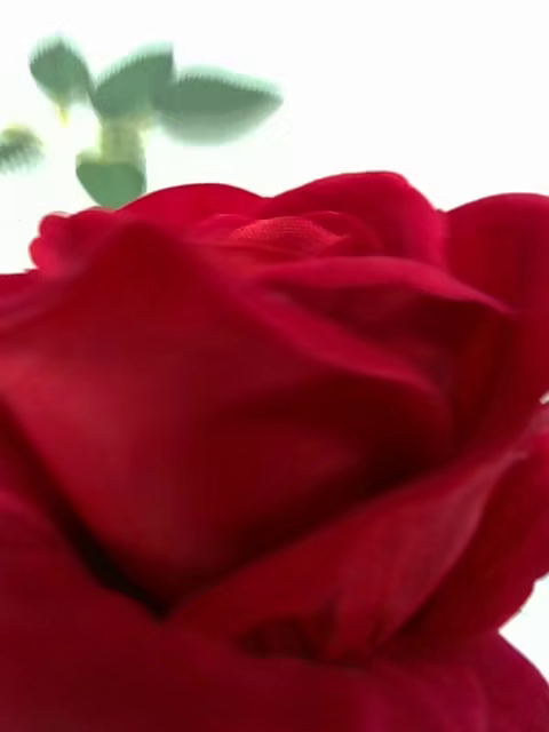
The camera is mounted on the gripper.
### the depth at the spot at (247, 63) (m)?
0.227 m

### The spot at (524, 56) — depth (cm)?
24.5 cm

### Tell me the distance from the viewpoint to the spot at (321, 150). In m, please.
0.235 m

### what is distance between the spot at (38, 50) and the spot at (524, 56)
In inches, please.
10.0 in

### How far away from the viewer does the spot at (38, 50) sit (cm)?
21.2 cm

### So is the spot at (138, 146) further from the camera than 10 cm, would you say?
Yes

